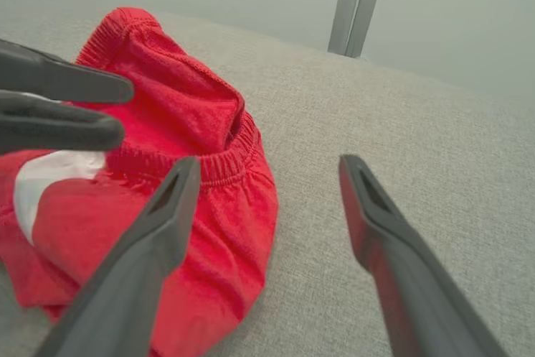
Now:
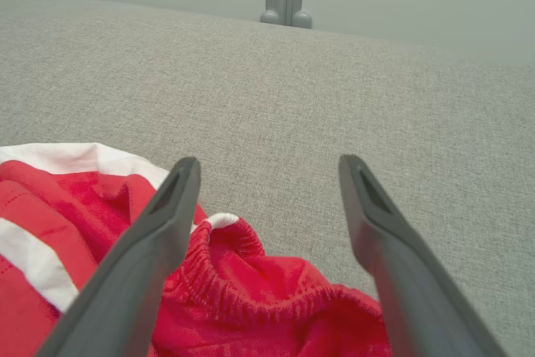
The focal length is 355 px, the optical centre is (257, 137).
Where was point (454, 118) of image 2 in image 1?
out of view
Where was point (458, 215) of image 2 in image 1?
out of view
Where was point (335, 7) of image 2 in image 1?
[394, 51]
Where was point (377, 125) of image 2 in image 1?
[477, 141]
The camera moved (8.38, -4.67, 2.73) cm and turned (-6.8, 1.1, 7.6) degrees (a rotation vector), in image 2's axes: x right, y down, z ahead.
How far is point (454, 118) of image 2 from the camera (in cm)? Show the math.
Match in image 1: out of view, so can't triangulate
Estimated depth ≈ 27.7 cm
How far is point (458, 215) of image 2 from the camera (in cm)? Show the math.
Match in image 1: out of view, so can't triangulate
Estimated depth ≈ 21.5 cm
